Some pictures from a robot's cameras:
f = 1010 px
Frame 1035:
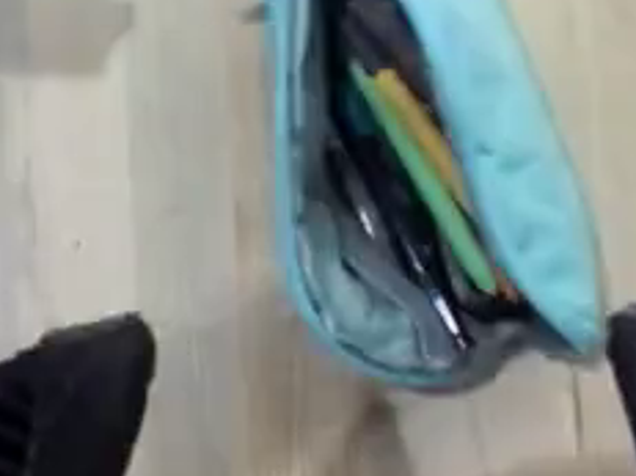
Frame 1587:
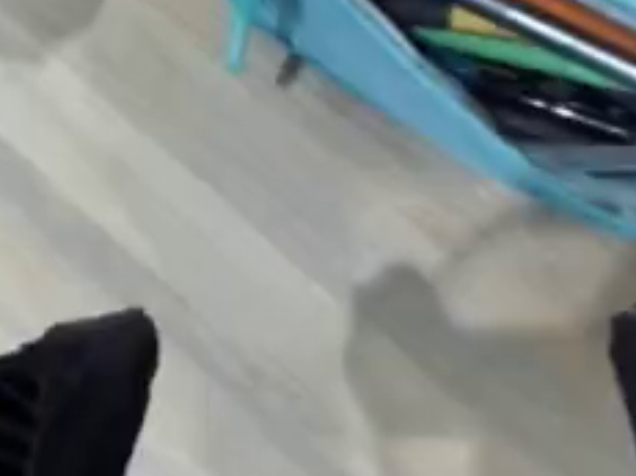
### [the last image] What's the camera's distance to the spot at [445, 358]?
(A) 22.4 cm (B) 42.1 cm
(B) 42.1 cm

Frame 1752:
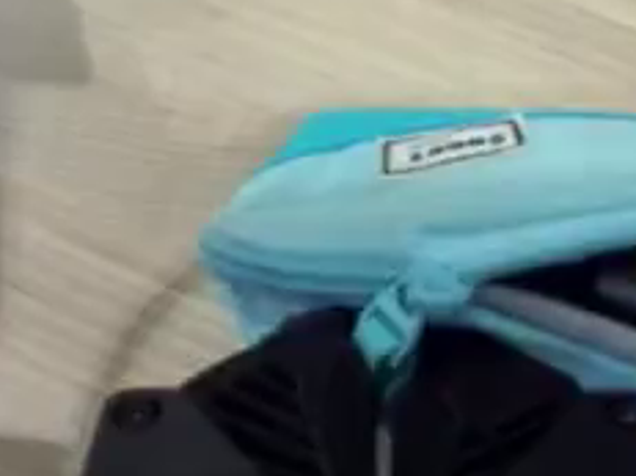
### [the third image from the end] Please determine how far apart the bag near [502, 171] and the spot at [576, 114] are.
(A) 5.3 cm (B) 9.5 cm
(B) 9.5 cm

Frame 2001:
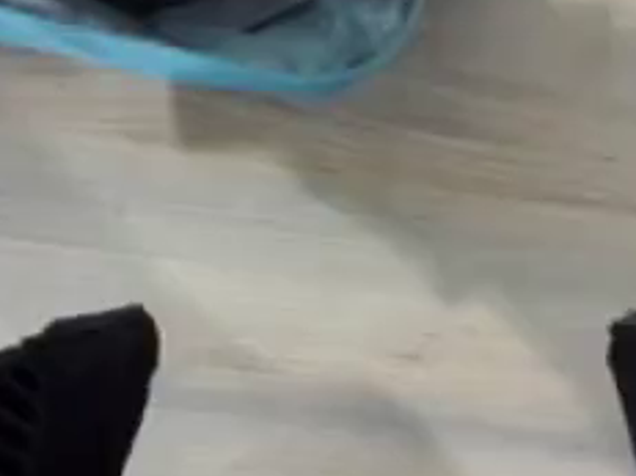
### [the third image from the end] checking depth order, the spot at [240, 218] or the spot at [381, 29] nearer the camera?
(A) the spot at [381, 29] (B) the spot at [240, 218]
(A) the spot at [381, 29]

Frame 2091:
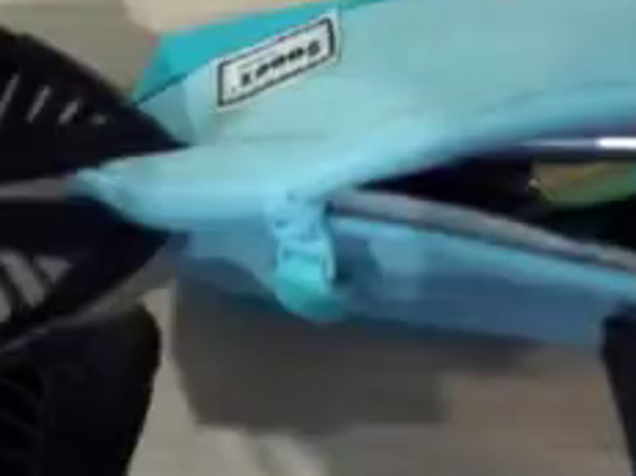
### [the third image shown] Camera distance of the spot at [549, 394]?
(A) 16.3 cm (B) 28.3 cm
(A) 16.3 cm

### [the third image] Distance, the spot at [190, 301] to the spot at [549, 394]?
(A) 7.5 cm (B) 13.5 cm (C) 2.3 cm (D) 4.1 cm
(B) 13.5 cm

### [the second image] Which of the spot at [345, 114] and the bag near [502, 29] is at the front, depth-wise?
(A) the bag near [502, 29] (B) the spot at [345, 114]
(A) the bag near [502, 29]

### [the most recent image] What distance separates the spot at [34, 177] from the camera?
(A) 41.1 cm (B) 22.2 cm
(B) 22.2 cm

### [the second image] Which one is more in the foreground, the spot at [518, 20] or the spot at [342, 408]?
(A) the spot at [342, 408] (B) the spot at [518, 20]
(B) the spot at [518, 20]

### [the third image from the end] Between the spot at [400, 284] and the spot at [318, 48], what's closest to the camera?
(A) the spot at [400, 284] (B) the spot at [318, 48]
(A) the spot at [400, 284]

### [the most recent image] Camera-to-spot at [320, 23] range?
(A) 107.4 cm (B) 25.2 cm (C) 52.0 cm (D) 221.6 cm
(B) 25.2 cm

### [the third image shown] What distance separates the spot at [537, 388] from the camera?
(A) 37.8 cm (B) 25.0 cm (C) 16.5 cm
(C) 16.5 cm

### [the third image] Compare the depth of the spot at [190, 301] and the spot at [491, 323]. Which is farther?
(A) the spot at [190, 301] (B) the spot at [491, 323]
(A) the spot at [190, 301]

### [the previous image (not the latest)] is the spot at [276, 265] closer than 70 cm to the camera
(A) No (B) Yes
(B) Yes

